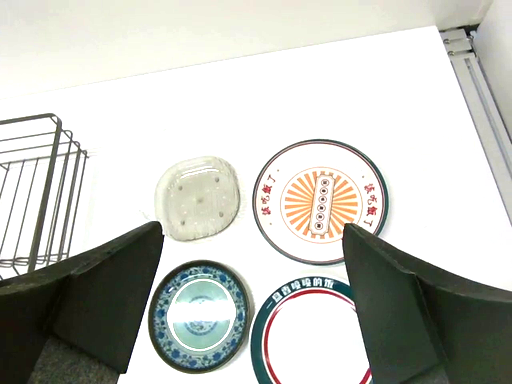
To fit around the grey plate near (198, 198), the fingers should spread 14.8 centimetres.
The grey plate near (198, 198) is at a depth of 52.5 centimetres.
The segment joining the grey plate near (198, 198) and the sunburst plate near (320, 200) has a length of 20.0 centimetres.
